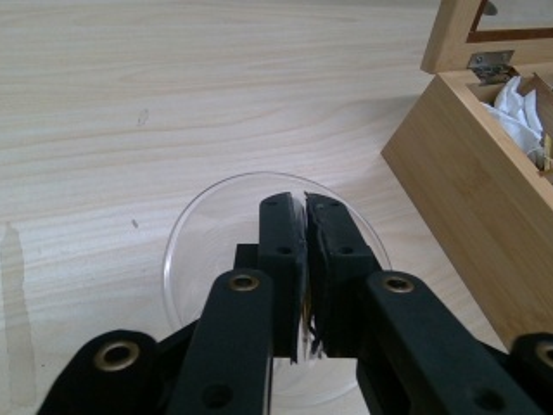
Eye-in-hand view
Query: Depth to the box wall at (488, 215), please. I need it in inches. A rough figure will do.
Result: 8 inches
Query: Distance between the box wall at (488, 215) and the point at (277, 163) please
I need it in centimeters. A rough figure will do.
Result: 13 centimeters
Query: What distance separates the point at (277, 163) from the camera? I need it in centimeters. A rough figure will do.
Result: 26 centimeters
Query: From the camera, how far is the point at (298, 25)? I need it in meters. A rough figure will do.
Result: 0.36 meters
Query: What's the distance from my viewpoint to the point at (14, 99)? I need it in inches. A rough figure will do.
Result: 9 inches
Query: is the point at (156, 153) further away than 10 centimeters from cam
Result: yes
